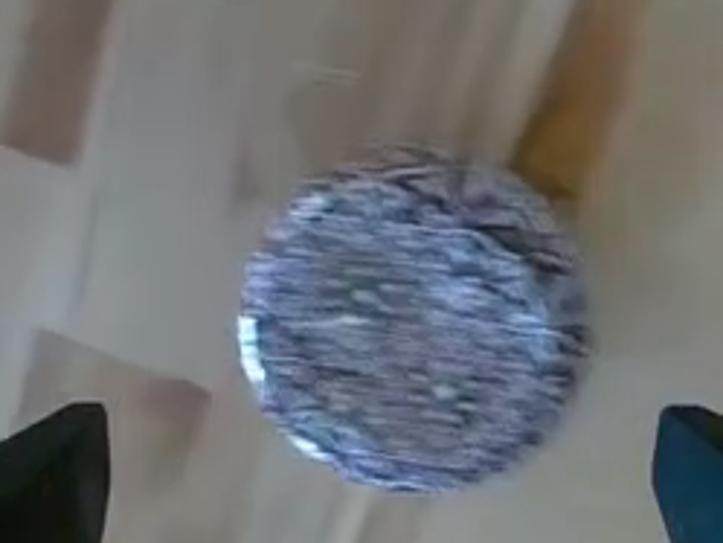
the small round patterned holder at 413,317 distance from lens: 16.7 cm
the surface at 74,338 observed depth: 21.8 cm
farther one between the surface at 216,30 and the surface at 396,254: The surface at 216,30
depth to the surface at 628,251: 19.9 cm
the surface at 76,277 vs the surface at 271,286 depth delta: 4.3 cm
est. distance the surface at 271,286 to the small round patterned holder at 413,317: 2.6 cm
